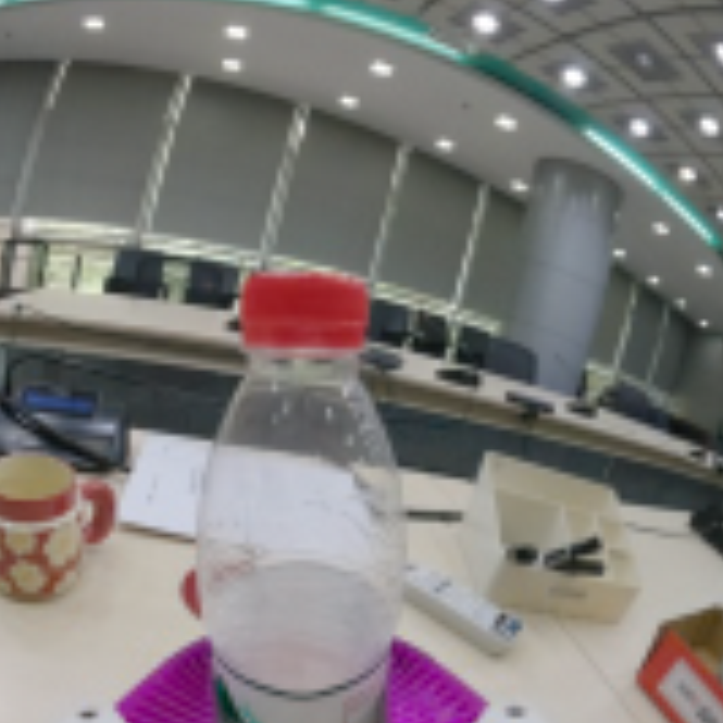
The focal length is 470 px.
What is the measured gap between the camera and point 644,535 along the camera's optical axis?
830 mm

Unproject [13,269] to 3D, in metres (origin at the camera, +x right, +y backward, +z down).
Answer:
(-3.404, -3.788, -1.130)

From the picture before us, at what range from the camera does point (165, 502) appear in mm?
449

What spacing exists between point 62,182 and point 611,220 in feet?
18.228

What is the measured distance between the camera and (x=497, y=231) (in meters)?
6.211

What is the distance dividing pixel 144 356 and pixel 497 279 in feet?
18.531

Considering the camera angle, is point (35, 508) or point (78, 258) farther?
point (78, 258)

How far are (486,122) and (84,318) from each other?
158.05 inches

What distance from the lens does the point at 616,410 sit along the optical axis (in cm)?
370.9

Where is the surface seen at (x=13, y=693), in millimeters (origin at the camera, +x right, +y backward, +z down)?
(-212, -176, 194)

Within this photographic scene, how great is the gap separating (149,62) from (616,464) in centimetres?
535.0

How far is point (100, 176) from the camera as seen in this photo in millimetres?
4130

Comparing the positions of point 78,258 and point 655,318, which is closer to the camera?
point 78,258

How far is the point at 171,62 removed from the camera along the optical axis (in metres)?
3.805

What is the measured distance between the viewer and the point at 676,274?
6.012 metres

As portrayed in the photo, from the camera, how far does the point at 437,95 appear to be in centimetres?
376.1

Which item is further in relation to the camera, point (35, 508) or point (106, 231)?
point (106, 231)
